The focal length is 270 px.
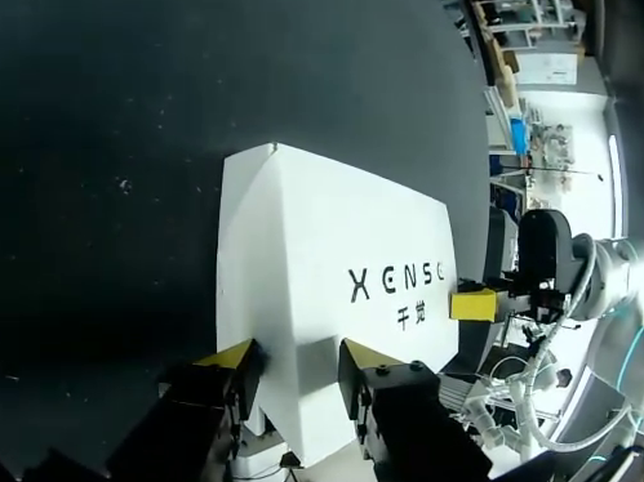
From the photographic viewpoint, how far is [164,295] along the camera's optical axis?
110mm

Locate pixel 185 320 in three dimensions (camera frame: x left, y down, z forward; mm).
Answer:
(67, 39, 118)

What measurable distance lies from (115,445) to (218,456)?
10.8 centimetres

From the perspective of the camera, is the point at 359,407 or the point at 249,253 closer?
the point at 359,407

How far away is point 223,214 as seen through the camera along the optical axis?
0.405 ft

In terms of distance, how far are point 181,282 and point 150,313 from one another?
0.86 inches

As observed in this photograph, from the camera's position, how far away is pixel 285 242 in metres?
0.106

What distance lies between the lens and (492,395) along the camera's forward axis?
1406mm

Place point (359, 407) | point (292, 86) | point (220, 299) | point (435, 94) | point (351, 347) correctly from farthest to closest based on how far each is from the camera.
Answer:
point (435, 94) > point (292, 86) > point (220, 299) > point (351, 347) > point (359, 407)

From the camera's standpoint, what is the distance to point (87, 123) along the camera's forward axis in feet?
0.246

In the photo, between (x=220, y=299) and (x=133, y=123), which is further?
(x=220, y=299)

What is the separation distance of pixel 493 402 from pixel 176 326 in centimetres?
210.3

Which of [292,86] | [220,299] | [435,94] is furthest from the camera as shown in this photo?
[435,94]

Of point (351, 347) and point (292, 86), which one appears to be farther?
point (292, 86)

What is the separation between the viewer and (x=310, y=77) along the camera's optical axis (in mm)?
160

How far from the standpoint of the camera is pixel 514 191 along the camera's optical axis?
3.287 meters

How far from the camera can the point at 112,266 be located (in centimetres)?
9.2

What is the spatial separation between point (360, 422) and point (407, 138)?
0.255 metres

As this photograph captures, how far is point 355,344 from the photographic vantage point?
10.5 centimetres

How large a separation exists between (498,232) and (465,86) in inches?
28.32

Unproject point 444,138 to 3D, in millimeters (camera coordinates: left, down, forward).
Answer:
(-173, -143, 334)

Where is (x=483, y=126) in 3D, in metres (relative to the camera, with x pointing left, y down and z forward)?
(-0.406, -0.283, 0.547)

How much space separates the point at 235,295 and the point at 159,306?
0.124ft
